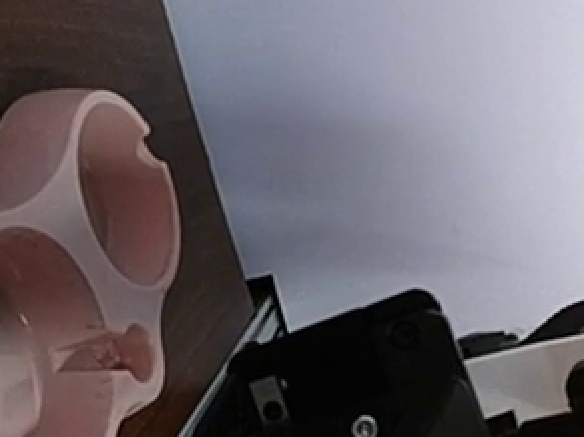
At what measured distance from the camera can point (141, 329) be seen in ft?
1.293

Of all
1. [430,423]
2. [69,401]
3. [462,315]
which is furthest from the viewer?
[462,315]

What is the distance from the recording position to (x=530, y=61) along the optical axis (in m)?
0.690

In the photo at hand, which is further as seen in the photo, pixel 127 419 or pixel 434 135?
pixel 434 135

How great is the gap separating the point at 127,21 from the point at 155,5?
87mm

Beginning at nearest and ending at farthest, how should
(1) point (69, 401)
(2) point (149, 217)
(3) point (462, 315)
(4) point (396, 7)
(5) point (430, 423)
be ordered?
(5) point (430, 423) → (1) point (69, 401) → (2) point (149, 217) → (4) point (396, 7) → (3) point (462, 315)

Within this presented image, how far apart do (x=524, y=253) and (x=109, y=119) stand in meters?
0.500

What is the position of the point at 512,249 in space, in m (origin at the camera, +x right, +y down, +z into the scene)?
(0.250, 0.035, 0.737)

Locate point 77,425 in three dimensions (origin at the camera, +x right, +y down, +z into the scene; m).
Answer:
(-0.113, 0.107, 0.331)

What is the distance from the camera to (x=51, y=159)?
35.3 cm

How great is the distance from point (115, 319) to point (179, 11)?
48.7 cm

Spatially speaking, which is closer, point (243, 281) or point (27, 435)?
point (27, 435)

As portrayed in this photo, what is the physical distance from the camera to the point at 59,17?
0.474 m

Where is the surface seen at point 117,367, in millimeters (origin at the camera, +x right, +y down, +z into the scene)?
(-97, 82, 360)

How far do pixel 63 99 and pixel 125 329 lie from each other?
14.5 centimetres

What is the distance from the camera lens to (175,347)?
0.540 metres

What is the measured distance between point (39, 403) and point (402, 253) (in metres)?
0.504

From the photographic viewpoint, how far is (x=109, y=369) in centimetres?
35.1

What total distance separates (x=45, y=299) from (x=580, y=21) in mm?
609

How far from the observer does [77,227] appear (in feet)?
1.157

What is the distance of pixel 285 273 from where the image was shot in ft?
2.616

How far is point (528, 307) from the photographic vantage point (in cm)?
74.7

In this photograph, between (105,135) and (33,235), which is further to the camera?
(105,135)
